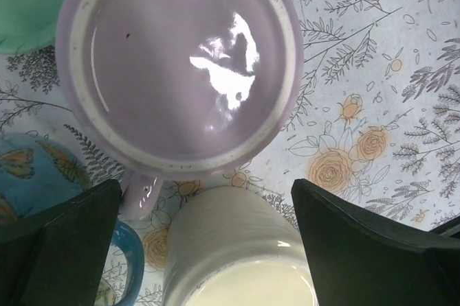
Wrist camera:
Question: Setting something down next to the blue mug located at x=15, y=175 but not between the lilac mug located at x=179, y=45 and the blue mug located at x=15, y=175, which side of the blue mug located at x=15, y=175 should it go, left or right?
Answer: left

Question: Should someone who says the blue mug located at x=15, y=175 appears left of the gripper in the wrist camera view be corrected?
Answer: no

